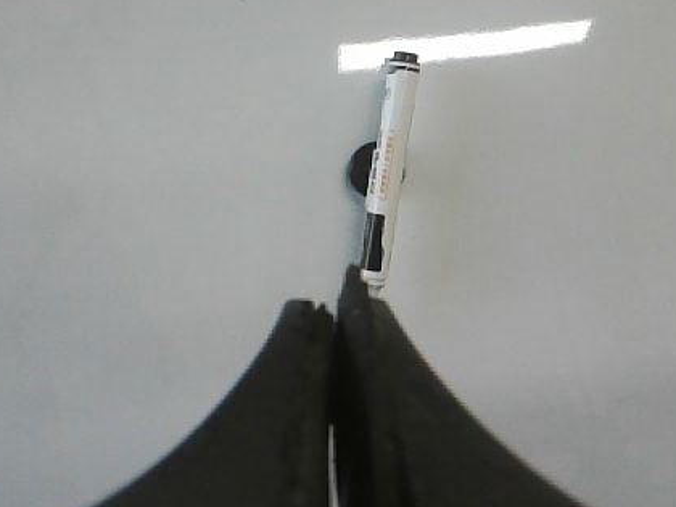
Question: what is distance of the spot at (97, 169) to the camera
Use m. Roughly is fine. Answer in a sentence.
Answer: The spot at (97, 169) is at a depth of 0.40 metres.

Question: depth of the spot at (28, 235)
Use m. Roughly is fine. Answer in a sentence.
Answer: The range from the camera to the spot at (28, 235) is 0.40 metres.

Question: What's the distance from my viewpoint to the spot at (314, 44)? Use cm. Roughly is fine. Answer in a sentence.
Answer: The estimated depth of the spot at (314, 44) from the camera is 40 centimetres.

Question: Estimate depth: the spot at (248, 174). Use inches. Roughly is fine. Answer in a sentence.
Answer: Looking through the camera, the spot at (248, 174) is about 16 inches away.

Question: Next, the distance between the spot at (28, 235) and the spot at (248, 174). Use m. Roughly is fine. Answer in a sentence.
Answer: The distance separating the spot at (28, 235) and the spot at (248, 174) is roughly 0.12 metres.

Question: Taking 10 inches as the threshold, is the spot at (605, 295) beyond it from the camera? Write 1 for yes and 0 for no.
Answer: 1

